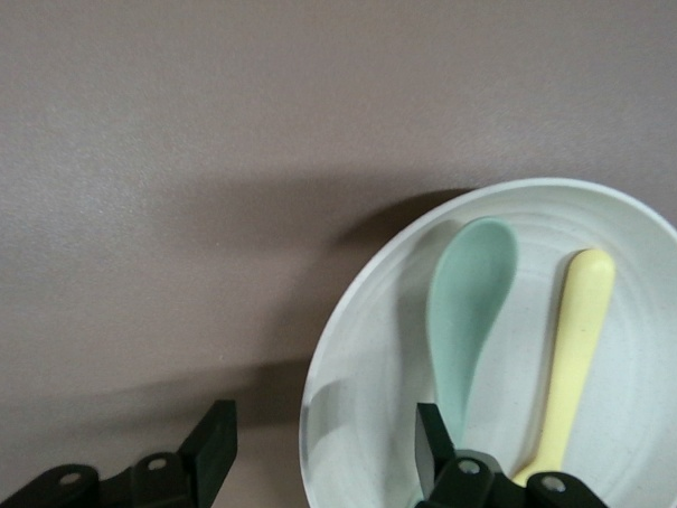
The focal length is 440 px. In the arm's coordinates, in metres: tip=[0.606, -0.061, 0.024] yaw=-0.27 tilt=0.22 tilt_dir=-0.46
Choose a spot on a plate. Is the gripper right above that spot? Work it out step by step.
Plate: pixel (360, 382)
Spot straight below the gripper: (320, 419)
Gap right in the image ≈ 0.020 m
Gap up in the image ≈ 0.012 m
Image right, in the arm's axes = (cos(yaw), sin(yaw)) = (cos(-0.27), sin(-0.27)) = (0.964, -0.267)
Image up, in the arm's axes = (-sin(yaw), cos(yaw)) = (0.267, 0.964)
Move = gap right * image right + gap up * image up = 0.020 * (0.964, -0.267) + 0.012 * (0.267, 0.964) = (0.022, 0.006) m
Goal = tip + move = (0.606, -0.061) + (0.022, 0.006) = (0.628, -0.055) m
Length of the move = sqrt(0.022^2 + 0.006^2) = 0.023 m
Lined up (within 0.02 m)? 0.023 >= 0.02, so no
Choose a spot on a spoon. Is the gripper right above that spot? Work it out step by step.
Spoon: pixel (467, 308)
Spot straight below the gripper: (320, 419)
Gap right in the image ≈ 0.061 m
Gap up in the image ≈ 0.044 m
Image right, in the arm's axes = (cos(yaw), sin(yaw)) = (cos(-0.27), sin(-0.27)) = (0.964, -0.267)
Image up, in the arm's axes = (-sin(yaw), cos(yaw)) = (0.267, 0.964)
Move = gap right * image right + gap up * image up = 0.061 * (0.964, -0.267) + 0.044 * (0.267, 0.964) = (0.071, 0.026) m
Goal = tip + move = (0.606, -0.061) + (0.071, 0.026) = (0.677, -0.035) m
Length of the move = sqrt(0.071^2 + 0.026^2) = 0.076 m
Lined up (within 0.02 m)? 0.076 >= 0.02, so no
